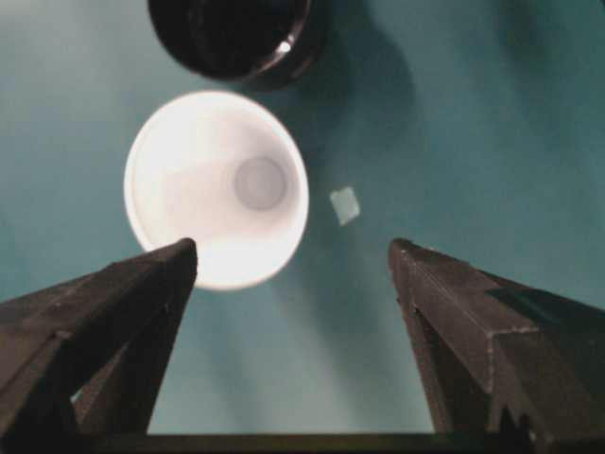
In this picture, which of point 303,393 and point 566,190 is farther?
point 303,393

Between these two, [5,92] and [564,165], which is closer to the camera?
[564,165]

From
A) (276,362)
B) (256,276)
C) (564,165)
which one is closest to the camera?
(256,276)

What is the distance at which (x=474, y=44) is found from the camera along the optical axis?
0.951 ft

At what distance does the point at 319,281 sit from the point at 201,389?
9.4cm

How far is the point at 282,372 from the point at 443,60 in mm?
185

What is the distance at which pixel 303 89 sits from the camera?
0.306 m

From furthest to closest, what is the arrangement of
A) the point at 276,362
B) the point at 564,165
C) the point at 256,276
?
the point at 276,362, the point at 564,165, the point at 256,276

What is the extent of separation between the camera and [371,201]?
30.8cm

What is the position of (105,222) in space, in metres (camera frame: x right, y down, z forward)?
(-0.118, -0.018, 0.333)

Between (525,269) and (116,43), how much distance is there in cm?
24.8

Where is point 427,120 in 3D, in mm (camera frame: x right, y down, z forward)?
(57, -68, 298)

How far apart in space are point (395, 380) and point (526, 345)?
0.260m

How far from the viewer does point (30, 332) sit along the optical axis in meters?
0.068

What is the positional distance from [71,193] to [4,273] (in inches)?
2.63

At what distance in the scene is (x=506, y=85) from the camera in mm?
290

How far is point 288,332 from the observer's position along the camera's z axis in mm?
324

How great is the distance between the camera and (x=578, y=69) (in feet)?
0.931

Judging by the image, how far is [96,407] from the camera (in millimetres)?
92

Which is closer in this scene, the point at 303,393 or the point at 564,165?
the point at 564,165

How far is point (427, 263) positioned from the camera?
0.330 feet

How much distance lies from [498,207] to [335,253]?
87 millimetres

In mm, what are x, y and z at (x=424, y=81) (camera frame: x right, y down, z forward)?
(55, -87, 296)
